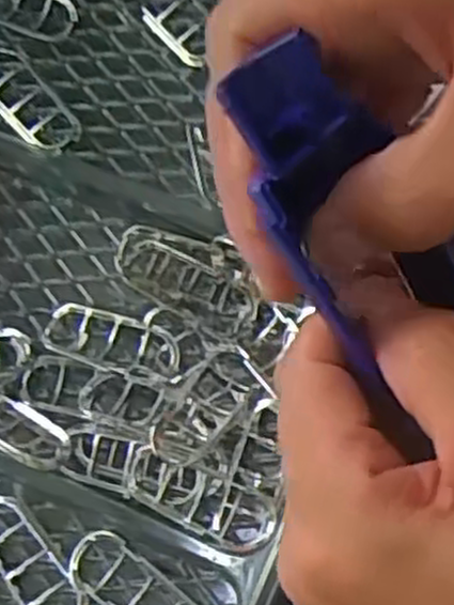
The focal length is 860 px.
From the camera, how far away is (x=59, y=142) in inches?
13.34

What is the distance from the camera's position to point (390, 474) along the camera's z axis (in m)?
0.192

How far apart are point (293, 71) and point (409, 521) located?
10.3cm

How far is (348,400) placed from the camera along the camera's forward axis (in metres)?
0.208

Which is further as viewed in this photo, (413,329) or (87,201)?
(87,201)

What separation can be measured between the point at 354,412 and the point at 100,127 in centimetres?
18.5

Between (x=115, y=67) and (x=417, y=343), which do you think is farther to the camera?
(x=115, y=67)

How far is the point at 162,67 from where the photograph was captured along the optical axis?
349 millimetres

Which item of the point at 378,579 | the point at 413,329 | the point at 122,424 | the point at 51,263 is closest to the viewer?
the point at 378,579

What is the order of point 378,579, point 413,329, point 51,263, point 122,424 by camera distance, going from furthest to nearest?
point 51,263 → point 122,424 → point 413,329 → point 378,579

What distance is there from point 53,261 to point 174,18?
10.6 cm

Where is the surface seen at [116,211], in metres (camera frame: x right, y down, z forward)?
(-0.041, -0.033, 0.328)

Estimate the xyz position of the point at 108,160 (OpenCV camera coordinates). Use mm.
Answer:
(-45, -53, 339)

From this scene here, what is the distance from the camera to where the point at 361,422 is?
7.97 inches

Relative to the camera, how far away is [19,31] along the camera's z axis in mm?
356

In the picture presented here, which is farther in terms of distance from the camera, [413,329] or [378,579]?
[413,329]

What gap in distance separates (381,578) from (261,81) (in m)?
0.114

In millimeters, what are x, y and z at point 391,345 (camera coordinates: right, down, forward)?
(39, 10, 204)

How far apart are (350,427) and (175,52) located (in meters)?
0.199

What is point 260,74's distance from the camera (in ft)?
0.654

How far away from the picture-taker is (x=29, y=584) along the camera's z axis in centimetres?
29.0

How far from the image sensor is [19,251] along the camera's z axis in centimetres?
33.3

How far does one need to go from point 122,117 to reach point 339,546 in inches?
8.38
